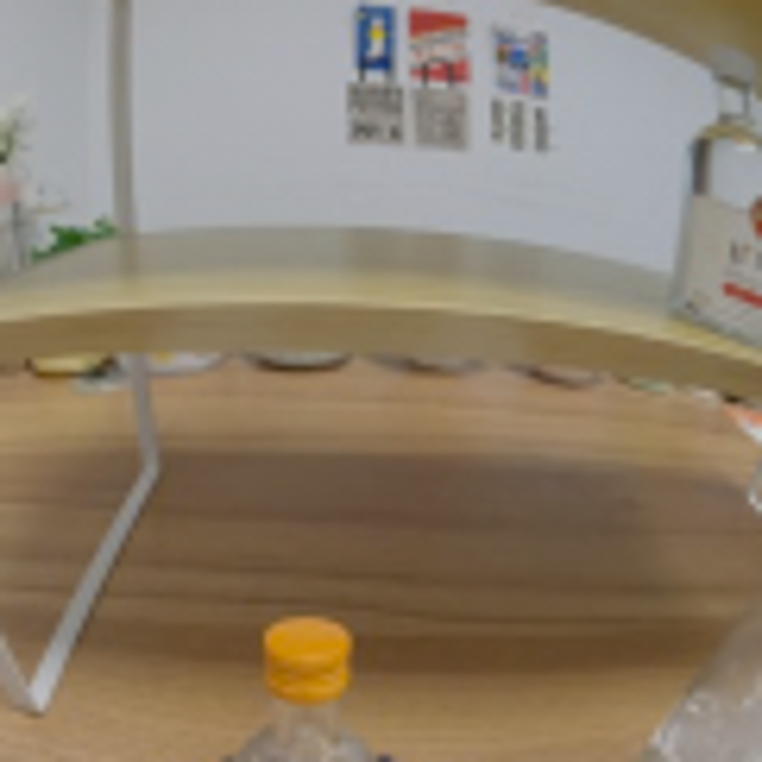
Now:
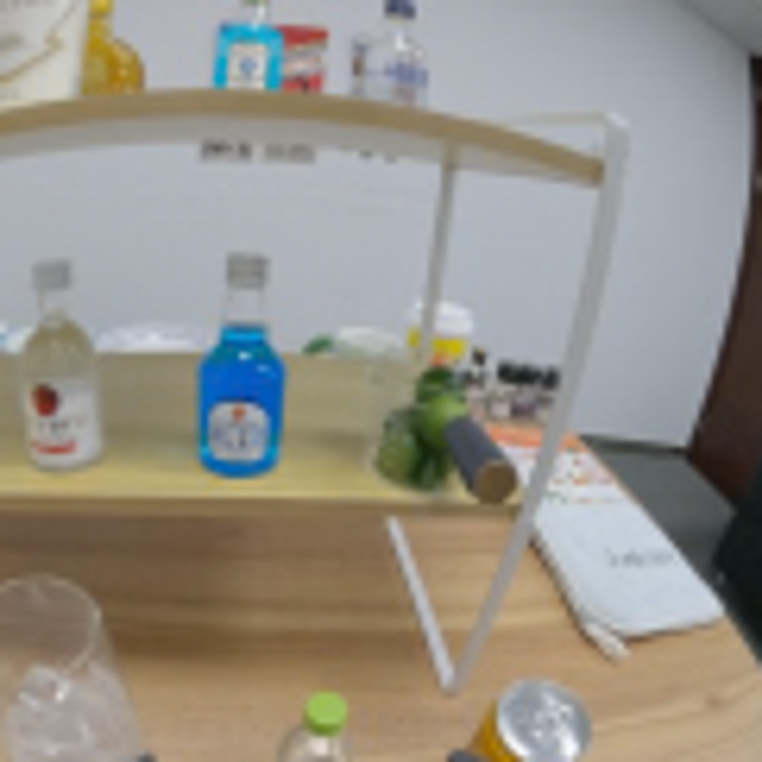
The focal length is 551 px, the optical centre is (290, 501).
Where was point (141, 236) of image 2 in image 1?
[290, 219]
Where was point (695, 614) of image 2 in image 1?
out of view
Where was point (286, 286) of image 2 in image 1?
hidden
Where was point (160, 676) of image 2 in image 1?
[666, 691]
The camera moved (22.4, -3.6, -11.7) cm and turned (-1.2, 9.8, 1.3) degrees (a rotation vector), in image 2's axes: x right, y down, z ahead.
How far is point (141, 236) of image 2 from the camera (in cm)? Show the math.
Same point in image 1: (290, 219)
Lens distortion: too large to triangulate
Depth by eye ≈ 176.5 cm
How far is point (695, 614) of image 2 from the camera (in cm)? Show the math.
Same point in image 1: out of view, so can't triangulate
Depth by eye ≈ 39.5 cm
